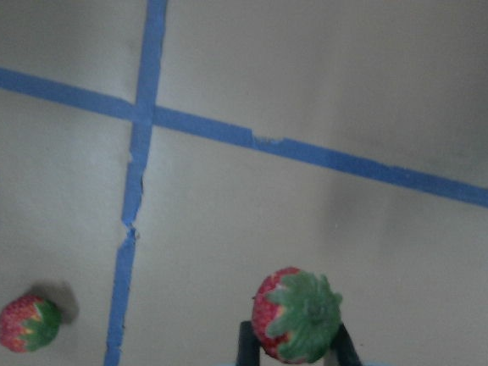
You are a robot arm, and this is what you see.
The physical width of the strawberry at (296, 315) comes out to 3.2 centimetres.
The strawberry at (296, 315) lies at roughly 13.9 centimetres from the camera.
